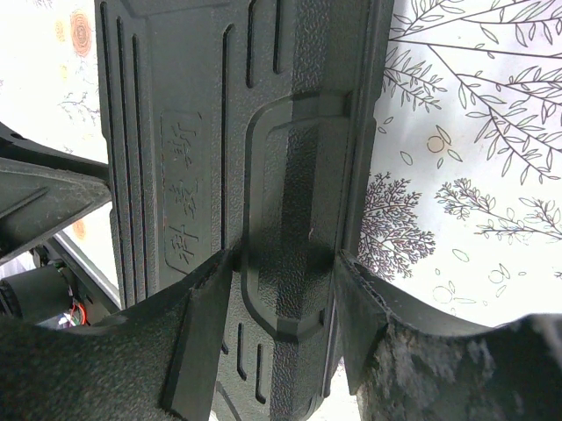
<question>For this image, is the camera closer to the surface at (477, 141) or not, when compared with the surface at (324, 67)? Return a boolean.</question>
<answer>False</answer>
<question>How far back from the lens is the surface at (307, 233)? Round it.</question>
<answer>0.13 meters.</answer>
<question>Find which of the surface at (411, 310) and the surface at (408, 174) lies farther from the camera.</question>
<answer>The surface at (408, 174).</answer>
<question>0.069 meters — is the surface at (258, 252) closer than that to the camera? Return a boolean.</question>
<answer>False</answer>
